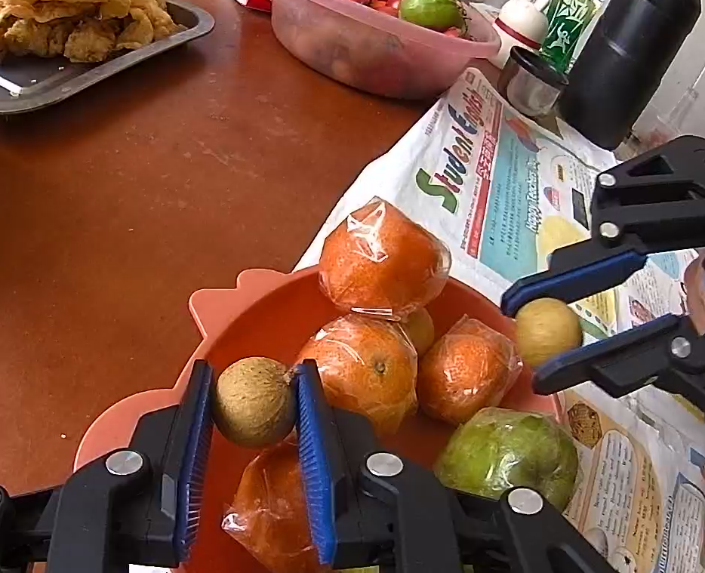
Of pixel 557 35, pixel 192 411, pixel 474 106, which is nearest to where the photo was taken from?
pixel 192 411

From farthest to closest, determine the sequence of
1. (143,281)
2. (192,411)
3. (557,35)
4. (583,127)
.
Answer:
(557,35) > (583,127) > (143,281) > (192,411)

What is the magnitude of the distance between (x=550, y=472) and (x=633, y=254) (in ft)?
0.258

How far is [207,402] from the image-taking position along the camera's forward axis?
102 millimetres

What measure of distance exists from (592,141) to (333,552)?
54.7 cm

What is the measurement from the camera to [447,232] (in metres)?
0.253

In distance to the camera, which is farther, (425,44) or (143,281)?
(425,44)

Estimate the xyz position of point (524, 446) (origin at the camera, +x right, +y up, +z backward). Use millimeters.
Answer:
(49, -43, -117)

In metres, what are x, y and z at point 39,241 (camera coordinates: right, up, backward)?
(-0.126, 0.018, -0.158)

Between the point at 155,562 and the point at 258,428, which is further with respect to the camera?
the point at 258,428

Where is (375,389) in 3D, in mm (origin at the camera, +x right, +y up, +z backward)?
(7, -30, -132)

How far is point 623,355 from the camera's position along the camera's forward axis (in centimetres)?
12.3

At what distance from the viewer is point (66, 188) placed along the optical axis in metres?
0.179

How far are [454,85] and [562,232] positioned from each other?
151 millimetres

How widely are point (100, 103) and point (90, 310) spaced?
144 mm

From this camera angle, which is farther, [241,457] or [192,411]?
[241,457]

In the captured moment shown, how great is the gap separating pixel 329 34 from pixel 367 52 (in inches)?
1.15

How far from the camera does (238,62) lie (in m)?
0.301

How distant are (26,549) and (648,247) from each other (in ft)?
0.651

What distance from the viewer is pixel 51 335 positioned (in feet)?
0.456

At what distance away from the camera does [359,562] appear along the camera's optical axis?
70 millimetres

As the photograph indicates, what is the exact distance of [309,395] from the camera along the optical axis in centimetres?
10.5

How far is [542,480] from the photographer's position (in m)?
0.115
